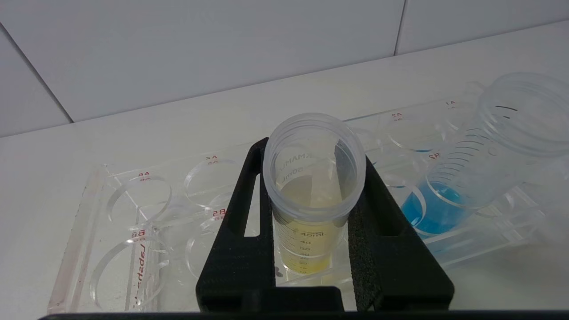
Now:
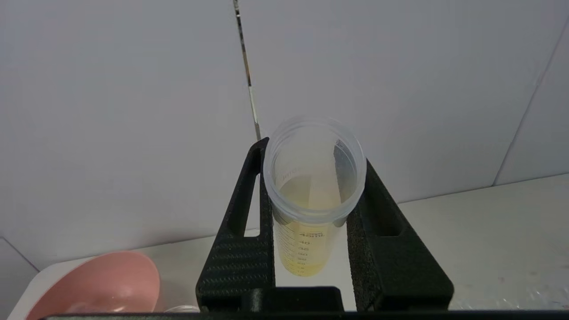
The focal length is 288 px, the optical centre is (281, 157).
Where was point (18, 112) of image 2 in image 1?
out of view
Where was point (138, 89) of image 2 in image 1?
out of view
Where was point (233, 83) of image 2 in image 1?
out of view
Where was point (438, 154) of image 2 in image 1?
out of view
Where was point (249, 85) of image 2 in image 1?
out of view
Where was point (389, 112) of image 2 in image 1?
out of view
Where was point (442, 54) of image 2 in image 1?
out of view
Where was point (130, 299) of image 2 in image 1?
out of view
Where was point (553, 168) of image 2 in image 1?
[485, 28]
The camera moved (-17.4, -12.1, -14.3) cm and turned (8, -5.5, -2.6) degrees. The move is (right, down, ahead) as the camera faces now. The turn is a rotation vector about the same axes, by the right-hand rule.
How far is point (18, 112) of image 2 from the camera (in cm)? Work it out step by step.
Same point in image 1: out of view, so can't triangulate
Depth ≈ 32.6 cm
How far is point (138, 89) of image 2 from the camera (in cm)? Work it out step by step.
Same point in image 1: out of view, so can't triangulate
Depth ≈ 33.0 cm
